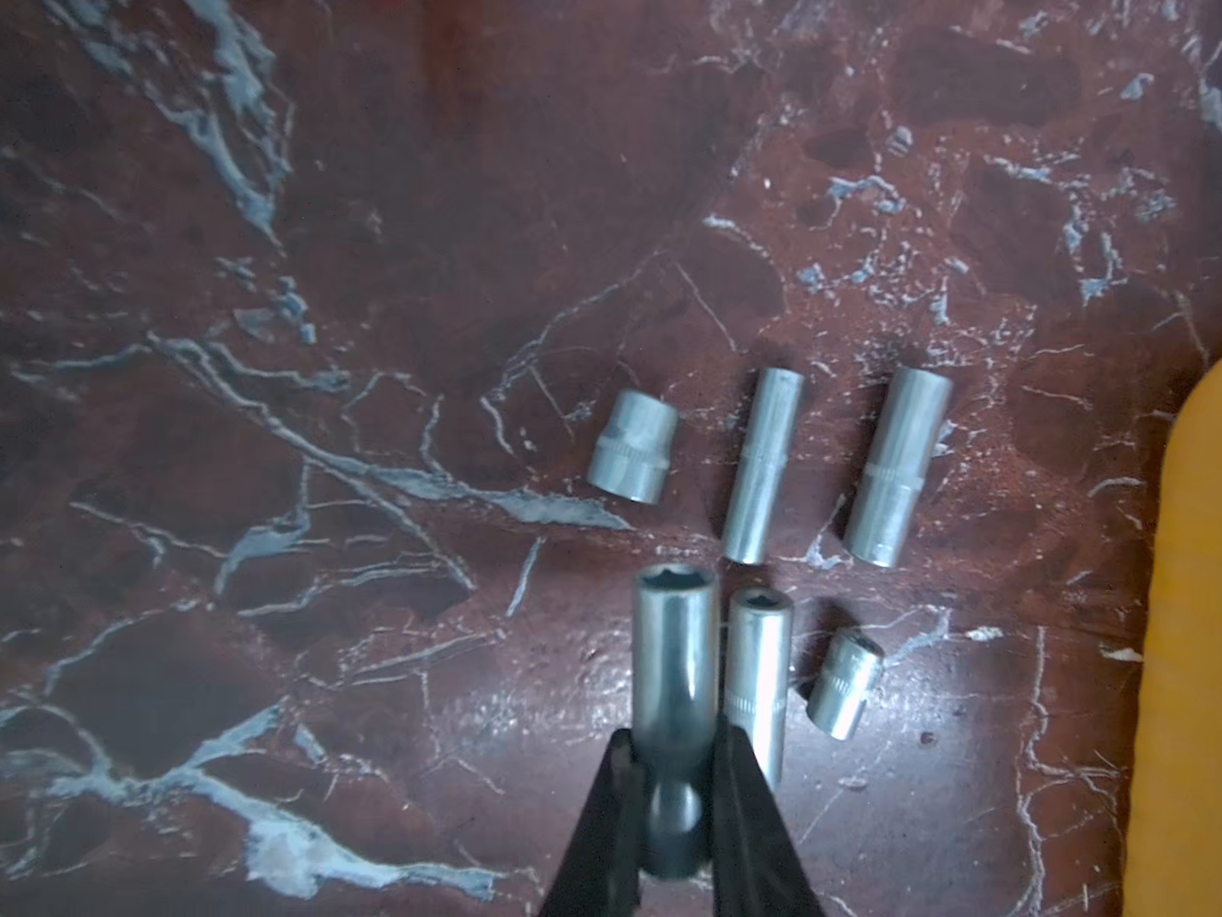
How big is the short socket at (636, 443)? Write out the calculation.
Real size ≈ 2.2 cm
Endpoints: (619, 496), (652, 398)
Size in the image = √((652 - 619)² + (496 - 398)²) = 103 px
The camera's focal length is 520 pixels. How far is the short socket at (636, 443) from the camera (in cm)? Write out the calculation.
Distance = focal length × real size / size in the image = 520 × 2.2 / 103 = 11.1 cm
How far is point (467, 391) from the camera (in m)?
0.129
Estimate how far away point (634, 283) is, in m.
0.130
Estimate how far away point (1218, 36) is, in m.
0.139
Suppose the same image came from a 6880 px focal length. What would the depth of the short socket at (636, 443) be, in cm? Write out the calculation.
Distance = focal length × real size / size in the image = 6880 × 2.2 / 103 = 147.0 cm
